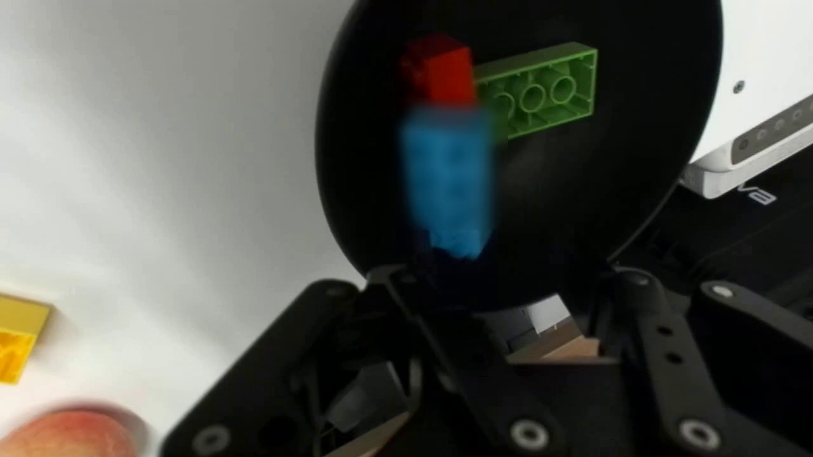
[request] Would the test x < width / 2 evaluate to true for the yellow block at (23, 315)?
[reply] yes
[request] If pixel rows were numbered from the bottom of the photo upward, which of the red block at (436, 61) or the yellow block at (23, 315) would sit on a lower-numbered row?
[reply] the yellow block
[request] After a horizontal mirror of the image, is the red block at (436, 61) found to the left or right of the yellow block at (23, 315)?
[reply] left
